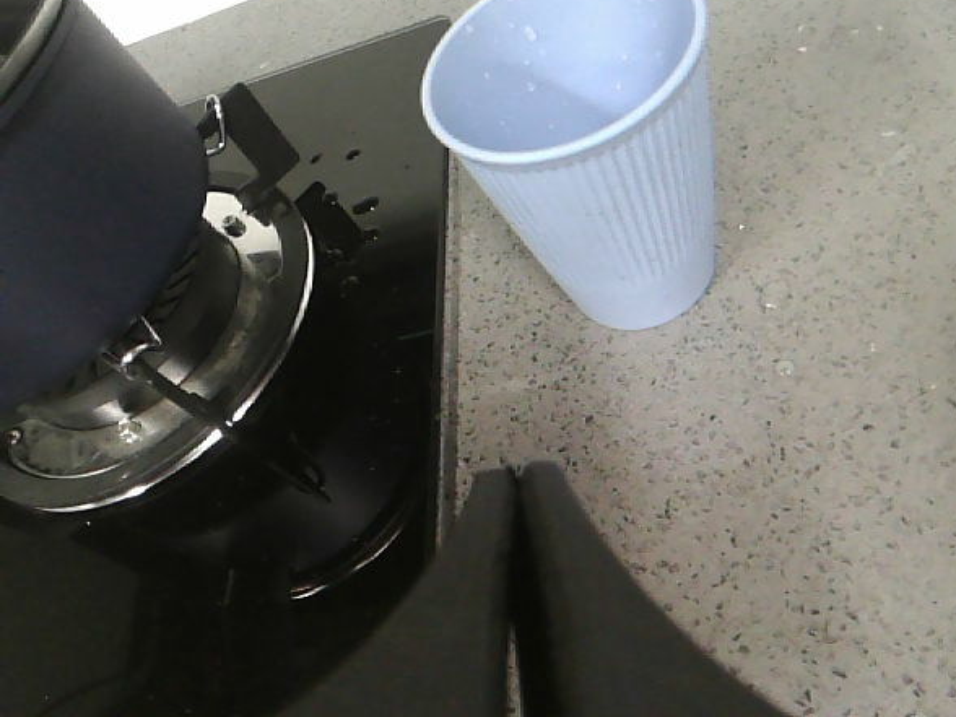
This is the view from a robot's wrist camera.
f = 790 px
Quick one: is the gripper right or left of the pot at <103, 160> in the frame?
Right
The cup doesn't move. Which way, right or left, does the pot at <103, 160> need to travel in the image to reach it?
Right
Down or up — which way should the gripper shift in the frame to retreat from the cup?
Down
